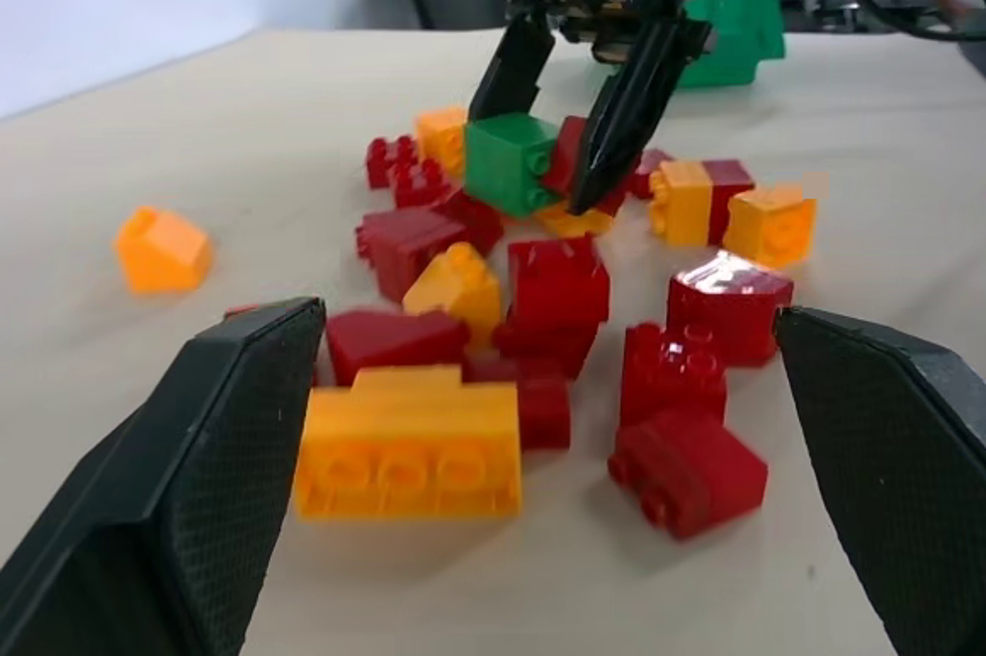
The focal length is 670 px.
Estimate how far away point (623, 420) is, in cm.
18.8
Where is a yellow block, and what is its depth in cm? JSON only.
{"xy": [769, 230], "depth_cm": 24.6}
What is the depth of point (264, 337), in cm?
7.9
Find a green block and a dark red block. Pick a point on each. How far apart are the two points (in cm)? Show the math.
Green block: pixel (509, 148), depth ~ 26.2 cm
Dark red block: pixel (691, 471), depth ~ 15.6 cm
Gap across the image ~ 10.5 cm
Depth gap = 26.2 - 15.6 = 10.6 cm
Total distance = sqrt(gap across the image**2 + depth gap**2) = sqrt(10.5**2 + 10.6**2) = 14.9 cm
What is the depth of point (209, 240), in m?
0.324
